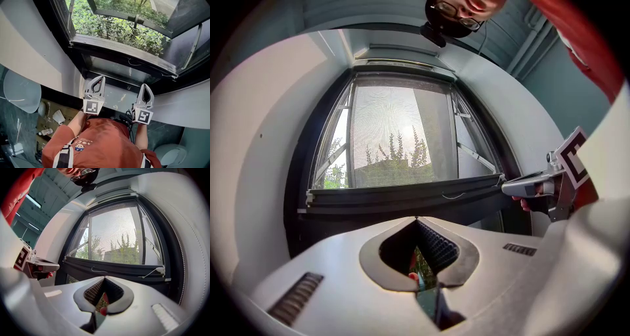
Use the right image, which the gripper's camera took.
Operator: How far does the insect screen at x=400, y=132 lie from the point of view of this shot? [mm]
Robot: 573
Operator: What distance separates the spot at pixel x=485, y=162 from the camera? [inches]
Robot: 17.8
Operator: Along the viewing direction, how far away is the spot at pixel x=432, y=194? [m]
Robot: 0.237
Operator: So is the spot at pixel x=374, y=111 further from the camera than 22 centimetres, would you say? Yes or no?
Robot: yes
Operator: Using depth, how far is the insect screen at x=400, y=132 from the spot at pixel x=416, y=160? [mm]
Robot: 194
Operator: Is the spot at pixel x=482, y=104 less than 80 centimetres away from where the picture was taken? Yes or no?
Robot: yes
